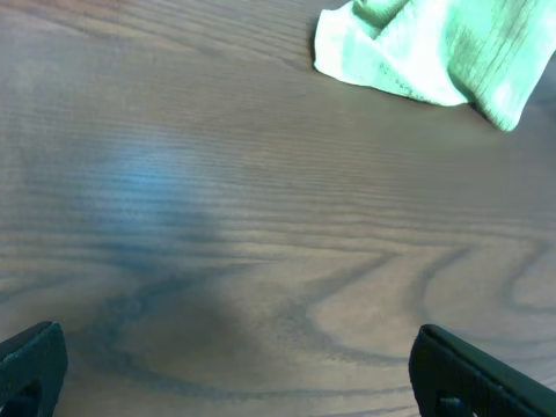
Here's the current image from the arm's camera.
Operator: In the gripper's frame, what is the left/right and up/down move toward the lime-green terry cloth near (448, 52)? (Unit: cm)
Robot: Aligning the claw with the lime-green terry cloth near (448, 52) in gripper coordinates takes 23.2 centimeters right and 4.7 centimeters up.
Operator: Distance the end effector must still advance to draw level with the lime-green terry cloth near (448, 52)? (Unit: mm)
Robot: The lime-green terry cloth near (448, 52) is 367 millimeters ahead.
